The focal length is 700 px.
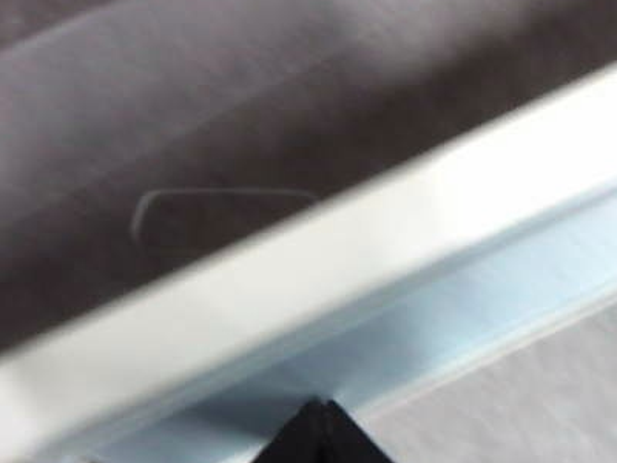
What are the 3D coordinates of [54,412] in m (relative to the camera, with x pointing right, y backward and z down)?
(-0.050, -0.137, 0.036)

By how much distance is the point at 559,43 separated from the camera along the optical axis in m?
0.186

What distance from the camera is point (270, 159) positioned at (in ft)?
0.606

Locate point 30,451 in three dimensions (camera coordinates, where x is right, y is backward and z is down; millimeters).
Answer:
(-55, -136, 43)

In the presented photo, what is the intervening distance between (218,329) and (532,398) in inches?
4.02

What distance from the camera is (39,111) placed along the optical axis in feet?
0.594

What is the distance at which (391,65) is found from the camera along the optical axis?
0.608ft

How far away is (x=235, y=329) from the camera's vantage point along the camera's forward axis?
140mm

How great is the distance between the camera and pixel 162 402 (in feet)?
0.452

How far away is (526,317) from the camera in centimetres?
14.3

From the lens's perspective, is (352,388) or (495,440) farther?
(495,440)

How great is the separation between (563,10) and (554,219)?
7.1 cm

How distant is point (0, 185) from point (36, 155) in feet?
0.039

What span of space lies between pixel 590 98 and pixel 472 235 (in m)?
0.037

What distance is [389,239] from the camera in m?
0.142

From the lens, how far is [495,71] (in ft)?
0.611

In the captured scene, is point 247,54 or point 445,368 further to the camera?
point 247,54

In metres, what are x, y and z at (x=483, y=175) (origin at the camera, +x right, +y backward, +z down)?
(0.036, -0.144, -0.011)

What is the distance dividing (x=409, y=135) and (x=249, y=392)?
0.084 meters

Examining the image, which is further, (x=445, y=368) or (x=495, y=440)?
(x=495, y=440)

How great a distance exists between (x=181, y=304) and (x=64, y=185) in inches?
2.45
